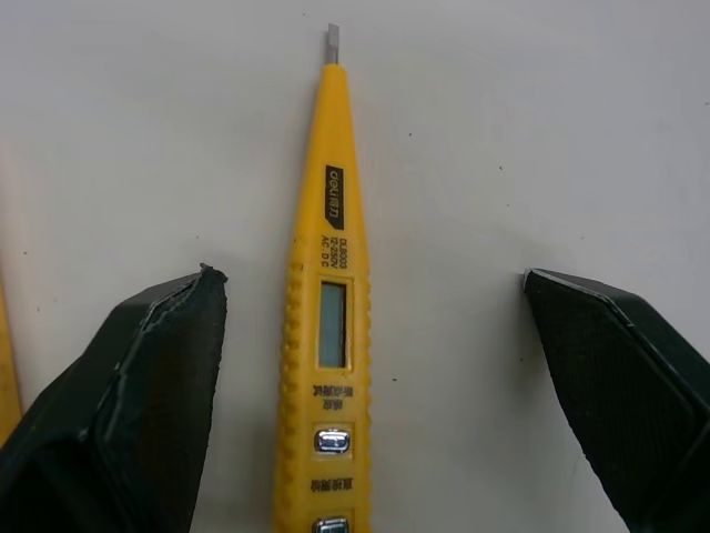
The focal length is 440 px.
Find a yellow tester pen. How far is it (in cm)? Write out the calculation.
Location: (328, 301)
Endpoints: (287, 278), (367, 278)
Span in the image = 367 - 287 = 80 px
Physical span ≈ 1.6 cm
Distance = focal length · physical span / span in the image = 440 · 1.6 / 80 = 8.8 cm
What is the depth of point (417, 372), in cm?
10.0
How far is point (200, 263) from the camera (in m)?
0.103
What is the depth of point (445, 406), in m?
0.098
